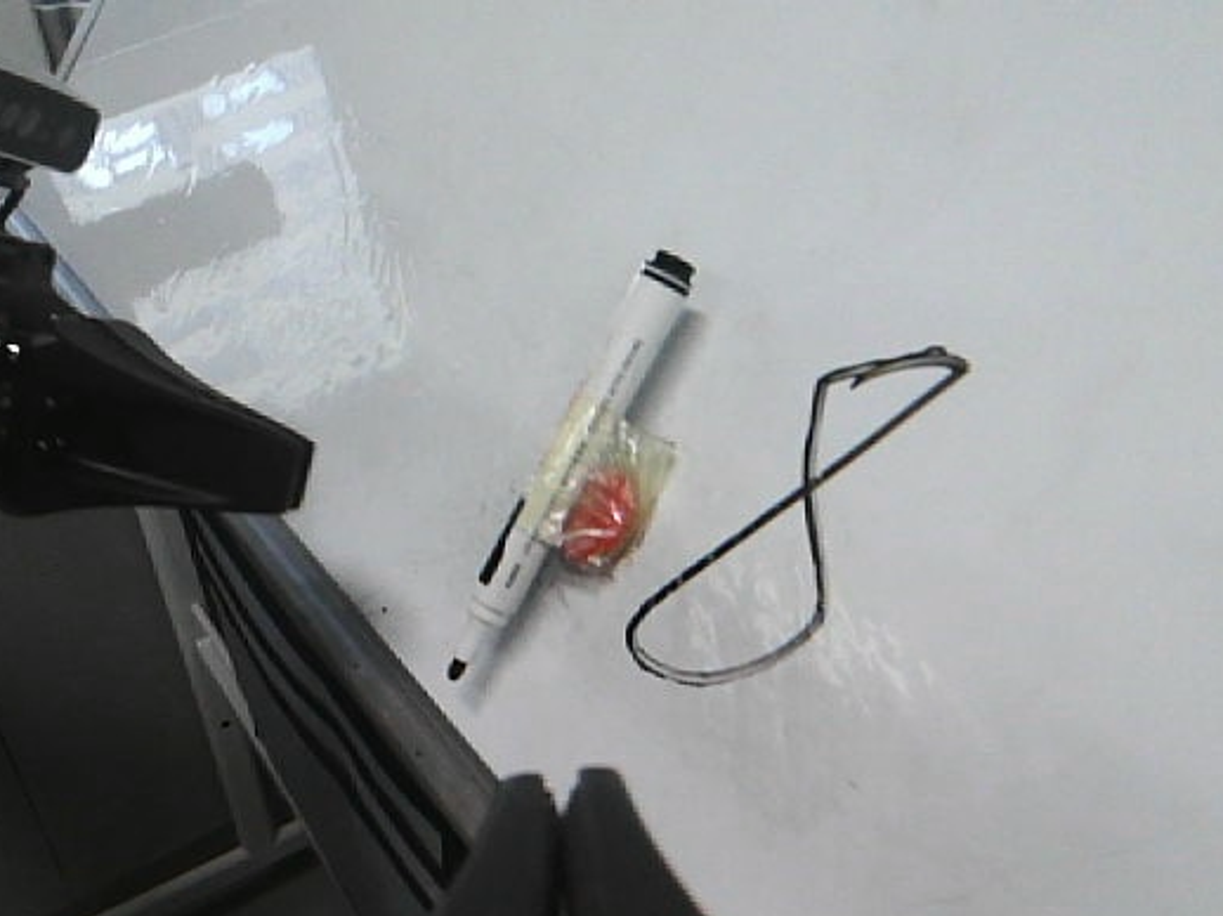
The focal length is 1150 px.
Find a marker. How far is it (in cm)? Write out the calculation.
Location: (652, 305)
Edge pixels: (453, 678), (678, 257)
Size in pixels = √((678 − 453)² + (678 − 257)²) = 477 px
True size ≈ 13.5 cm
Distance from the camera = focal length × true size / size in pixels = 1150 × 13.5 / 477 = 32.5 cm
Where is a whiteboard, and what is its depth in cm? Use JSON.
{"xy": [992, 827], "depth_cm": 24.0}
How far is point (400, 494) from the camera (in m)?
0.411
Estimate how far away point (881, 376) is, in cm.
28.6
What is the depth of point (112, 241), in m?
0.658
